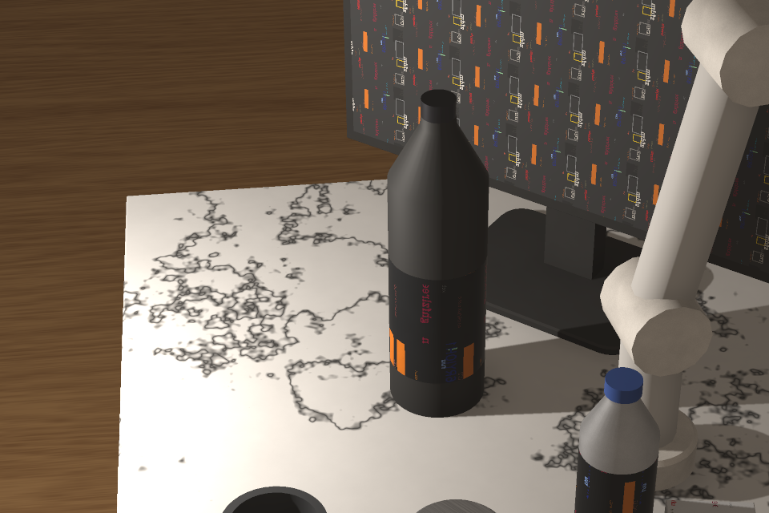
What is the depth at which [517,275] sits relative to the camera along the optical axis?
1.82m

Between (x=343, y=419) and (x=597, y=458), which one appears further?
(x=343, y=419)

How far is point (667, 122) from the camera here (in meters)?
1.66

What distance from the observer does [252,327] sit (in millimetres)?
1775

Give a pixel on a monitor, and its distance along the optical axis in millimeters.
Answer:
(553, 135), 1739 millimeters

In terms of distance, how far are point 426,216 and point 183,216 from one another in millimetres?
474

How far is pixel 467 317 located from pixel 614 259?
0.29 m

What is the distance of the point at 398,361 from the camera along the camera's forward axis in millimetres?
1645

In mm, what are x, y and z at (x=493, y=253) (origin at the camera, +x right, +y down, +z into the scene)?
(112, -3, 1856)

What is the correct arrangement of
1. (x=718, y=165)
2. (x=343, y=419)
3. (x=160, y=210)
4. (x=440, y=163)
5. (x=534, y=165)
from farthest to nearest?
(x=160, y=210) → (x=534, y=165) → (x=343, y=419) → (x=440, y=163) → (x=718, y=165)

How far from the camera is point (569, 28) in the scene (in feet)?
5.46

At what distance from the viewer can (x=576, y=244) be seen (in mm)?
1804

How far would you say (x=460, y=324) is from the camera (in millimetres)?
1604

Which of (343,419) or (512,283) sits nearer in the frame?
(343,419)

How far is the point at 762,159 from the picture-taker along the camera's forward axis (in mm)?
1616

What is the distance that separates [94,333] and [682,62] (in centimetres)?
138.2

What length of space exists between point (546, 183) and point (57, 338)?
119.8 cm

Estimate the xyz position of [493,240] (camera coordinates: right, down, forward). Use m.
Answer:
(0.113, -0.017, 1.876)
